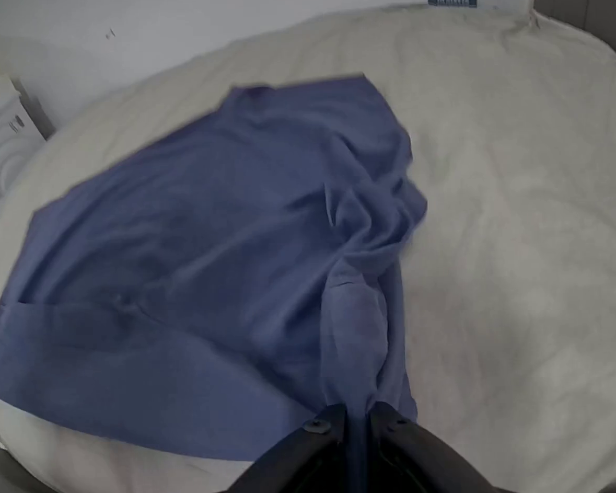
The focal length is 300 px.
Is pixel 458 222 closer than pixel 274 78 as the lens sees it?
Yes

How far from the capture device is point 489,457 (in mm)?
108

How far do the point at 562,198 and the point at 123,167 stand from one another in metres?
0.52

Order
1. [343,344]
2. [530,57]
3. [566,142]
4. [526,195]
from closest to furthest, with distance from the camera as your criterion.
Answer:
[343,344] < [526,195] < [566,142] < [530,57]

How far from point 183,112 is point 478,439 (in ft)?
1.89

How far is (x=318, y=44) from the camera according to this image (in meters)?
0.54

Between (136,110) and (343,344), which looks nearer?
(343,344)

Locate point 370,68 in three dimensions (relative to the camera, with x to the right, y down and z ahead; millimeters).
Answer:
(83, -270, 394)

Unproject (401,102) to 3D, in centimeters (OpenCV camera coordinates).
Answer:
(10.2, -17.1, 31.3)

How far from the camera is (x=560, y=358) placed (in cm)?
12.2

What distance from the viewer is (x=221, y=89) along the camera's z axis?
485mm

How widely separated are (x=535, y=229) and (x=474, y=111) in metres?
0.17

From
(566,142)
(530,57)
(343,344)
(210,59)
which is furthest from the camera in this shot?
(210,59)

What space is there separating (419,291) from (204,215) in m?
0.20

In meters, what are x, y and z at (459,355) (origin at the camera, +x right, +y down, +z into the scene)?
(0.086, 0.062, 0.146)

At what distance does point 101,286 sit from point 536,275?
1.198ft

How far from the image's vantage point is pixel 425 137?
26.5 cm

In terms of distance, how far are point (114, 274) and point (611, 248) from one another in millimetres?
434

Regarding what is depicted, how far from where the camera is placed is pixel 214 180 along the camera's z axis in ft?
0.97

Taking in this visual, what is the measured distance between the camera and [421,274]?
0.18m

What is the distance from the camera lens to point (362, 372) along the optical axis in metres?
0.11

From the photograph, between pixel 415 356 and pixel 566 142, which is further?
pixel 566 142

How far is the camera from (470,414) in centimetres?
12.5
